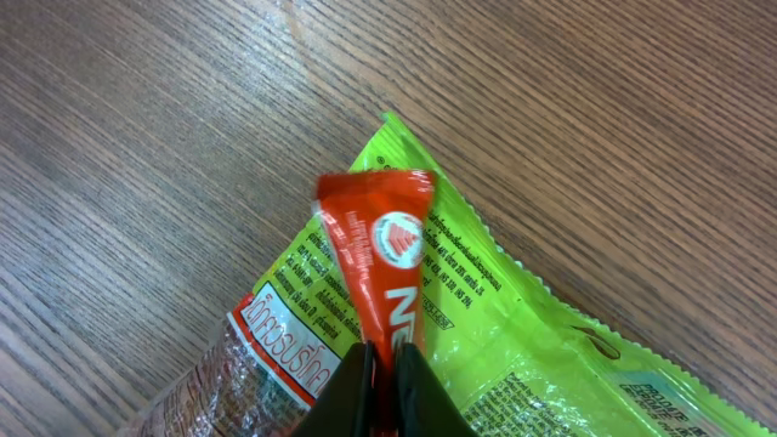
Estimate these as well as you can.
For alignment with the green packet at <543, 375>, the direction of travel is right.
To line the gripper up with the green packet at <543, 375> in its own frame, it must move 1.5 cm down.
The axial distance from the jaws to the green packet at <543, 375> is 1.0 cm.
